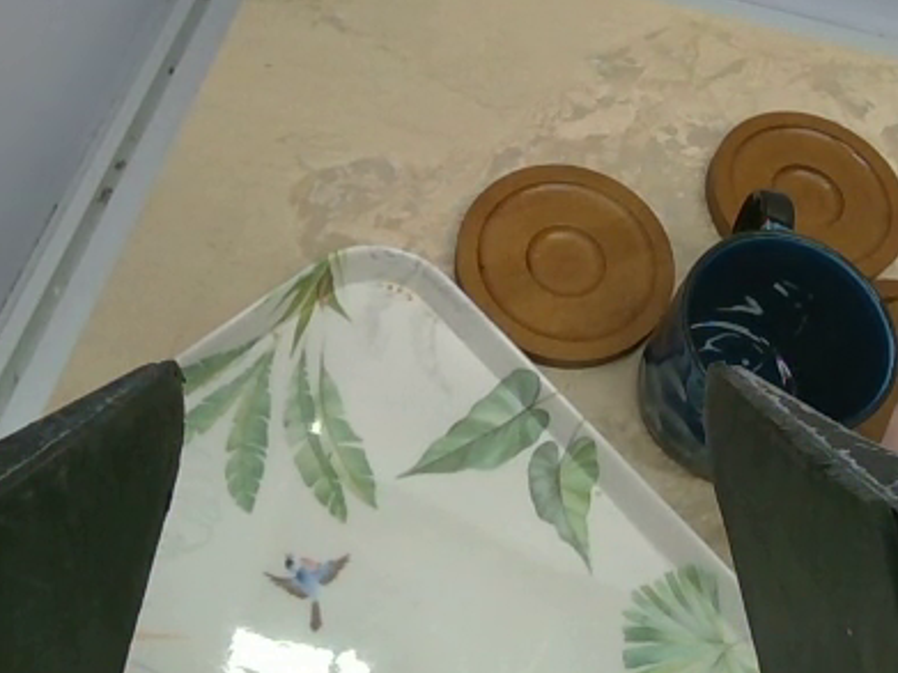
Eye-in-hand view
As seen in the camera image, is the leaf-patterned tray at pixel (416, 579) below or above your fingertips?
below
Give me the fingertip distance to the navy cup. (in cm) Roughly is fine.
around 28 centimeters
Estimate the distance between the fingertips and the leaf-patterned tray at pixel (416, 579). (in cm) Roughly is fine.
around 25 centimeters
